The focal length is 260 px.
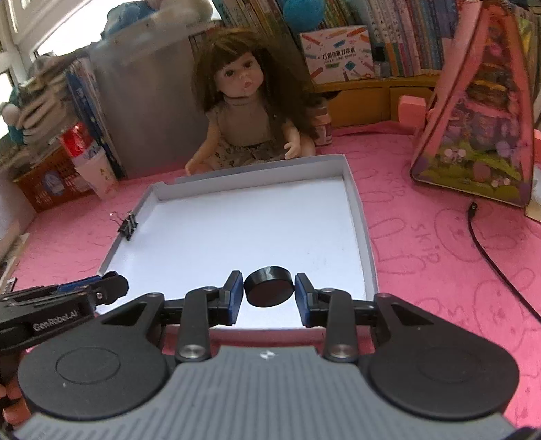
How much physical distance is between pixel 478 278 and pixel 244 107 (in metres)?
0.369

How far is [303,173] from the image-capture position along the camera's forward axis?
13.48 inches

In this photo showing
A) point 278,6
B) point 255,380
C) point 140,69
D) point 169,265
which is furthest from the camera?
point 140,69

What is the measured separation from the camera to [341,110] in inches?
16.18

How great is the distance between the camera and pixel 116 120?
439 millimetres

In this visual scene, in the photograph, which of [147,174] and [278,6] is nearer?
[278,6]

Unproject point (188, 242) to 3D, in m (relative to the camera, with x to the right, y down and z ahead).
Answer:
(-0.103, 0.029, 0.312)

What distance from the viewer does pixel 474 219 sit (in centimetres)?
23.4

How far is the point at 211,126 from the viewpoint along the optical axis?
0.391 m

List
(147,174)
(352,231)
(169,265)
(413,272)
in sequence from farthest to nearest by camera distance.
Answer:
1. (147,174)
2. (169,265)
3. (352,231)
4. (413,272)

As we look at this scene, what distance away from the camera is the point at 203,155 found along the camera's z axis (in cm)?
38.8

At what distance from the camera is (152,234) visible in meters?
0.339

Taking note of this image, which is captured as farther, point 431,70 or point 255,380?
point 431,70

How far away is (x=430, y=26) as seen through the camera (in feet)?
0.999

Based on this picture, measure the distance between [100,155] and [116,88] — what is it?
14.2cm

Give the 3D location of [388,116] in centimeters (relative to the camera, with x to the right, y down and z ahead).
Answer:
(21.5, -18.8, 40.6)

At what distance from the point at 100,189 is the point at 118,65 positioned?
262 millimetres

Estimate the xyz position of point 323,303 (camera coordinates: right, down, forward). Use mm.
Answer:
(21, 33, 98)

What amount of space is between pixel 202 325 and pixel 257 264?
0.647 feet

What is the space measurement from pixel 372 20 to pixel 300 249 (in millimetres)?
397

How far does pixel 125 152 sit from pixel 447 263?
0.582 meters

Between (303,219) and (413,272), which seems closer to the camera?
(413,272)

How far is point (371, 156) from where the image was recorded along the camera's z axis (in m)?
0.364
